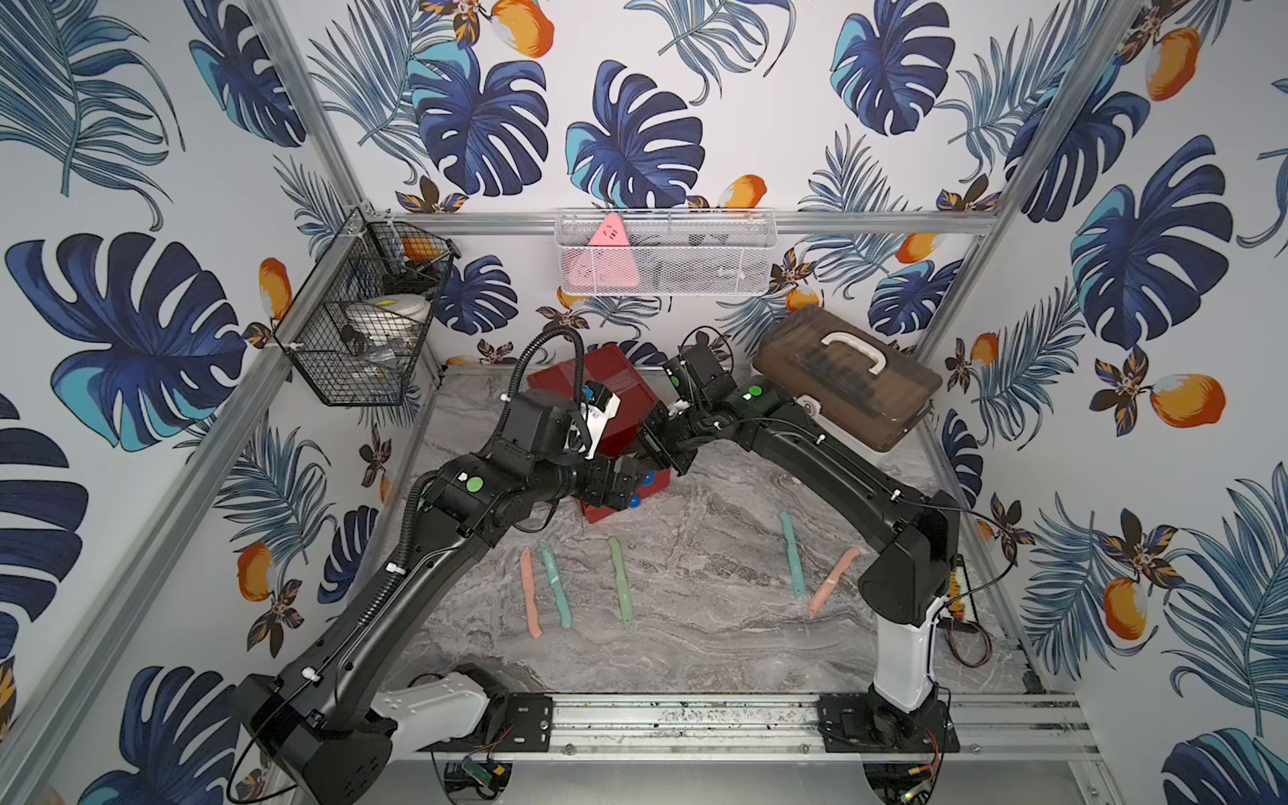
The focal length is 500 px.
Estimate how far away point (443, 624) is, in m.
0.86
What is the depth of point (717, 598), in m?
0.89
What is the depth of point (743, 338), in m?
1.22
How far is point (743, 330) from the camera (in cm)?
120.0
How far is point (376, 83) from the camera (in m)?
0.79
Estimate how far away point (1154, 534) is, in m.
0.66
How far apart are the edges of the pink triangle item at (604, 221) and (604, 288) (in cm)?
11.7
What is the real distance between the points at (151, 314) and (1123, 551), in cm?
126.3
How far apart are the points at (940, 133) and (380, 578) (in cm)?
104.3
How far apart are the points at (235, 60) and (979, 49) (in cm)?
106.5
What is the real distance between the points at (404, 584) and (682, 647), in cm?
54.4
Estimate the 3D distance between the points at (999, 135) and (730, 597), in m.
0.92
